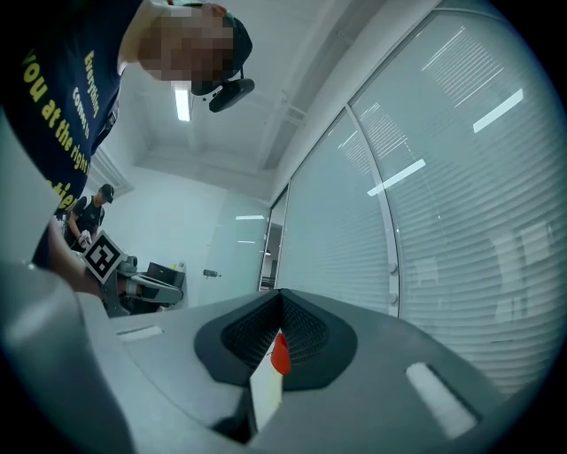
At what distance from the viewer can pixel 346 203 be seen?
67.1 cm

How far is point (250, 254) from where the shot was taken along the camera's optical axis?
6.693 ft

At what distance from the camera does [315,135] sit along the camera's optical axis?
4.044 feet

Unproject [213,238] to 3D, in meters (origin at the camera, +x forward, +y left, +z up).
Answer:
(1.795, 1.046, -0.211)

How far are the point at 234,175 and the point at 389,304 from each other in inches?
115.69

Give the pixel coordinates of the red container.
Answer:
(280, 353)

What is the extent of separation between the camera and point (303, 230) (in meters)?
1.052

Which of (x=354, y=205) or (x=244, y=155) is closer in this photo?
(x=354, y=205)

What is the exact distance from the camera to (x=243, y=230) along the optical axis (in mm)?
2083

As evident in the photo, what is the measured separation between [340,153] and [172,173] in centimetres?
296.3

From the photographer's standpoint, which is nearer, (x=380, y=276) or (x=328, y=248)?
(x=380, y=276)

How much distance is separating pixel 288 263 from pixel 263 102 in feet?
7.625

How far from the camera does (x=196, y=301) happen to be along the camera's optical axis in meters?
1.619

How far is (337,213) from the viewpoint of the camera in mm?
723

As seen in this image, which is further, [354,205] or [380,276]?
[354,205]

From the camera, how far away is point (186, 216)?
1907 mm

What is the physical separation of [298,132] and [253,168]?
1.246 meters

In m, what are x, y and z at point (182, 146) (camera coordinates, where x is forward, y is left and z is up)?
(2.260, 2.270, 1.711)
